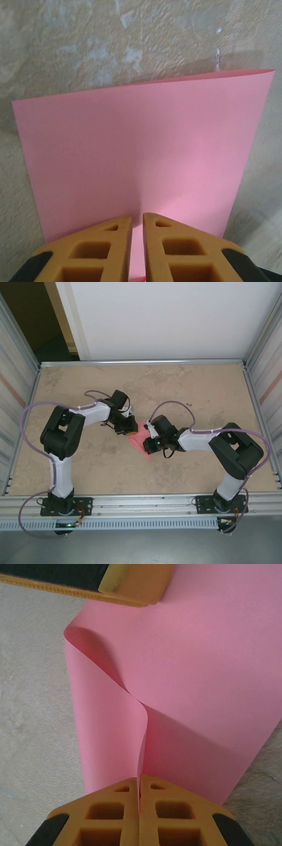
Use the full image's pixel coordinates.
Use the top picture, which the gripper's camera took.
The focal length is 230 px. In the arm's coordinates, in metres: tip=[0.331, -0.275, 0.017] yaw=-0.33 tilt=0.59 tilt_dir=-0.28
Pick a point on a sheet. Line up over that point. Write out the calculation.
Sheet: pixel (141, 141)
Spot straight below the gripper: (132, 221)
Offset right in the image ≈ 0.002 m
Offset up in the image ≈ 0.037 m
Image right, in the arm's axes = (cos(yaw), sin(yaw)) = (cos(-0.33), sin(-0.33)) = (0.946, -0.324)
Image up, in the arm's axes = (-sin(yaw), cos(yaw)) = (0.324, 0.946)
Move = offset right × image right + offset up × image up = 0.002 × (0.946, -0.324) + 0.037 × (0.324, 0.946) = (0.014, 0.034) m
Target = tip + move = (0.331, -0.275) + (0.014, 0.034) = (0.345, -0.241) m
Distance to move = √(0.014² + 0.034²) = 0.037 m
Already lined up (within 0.02 m)? 0.037 ≥ 0.02, so no
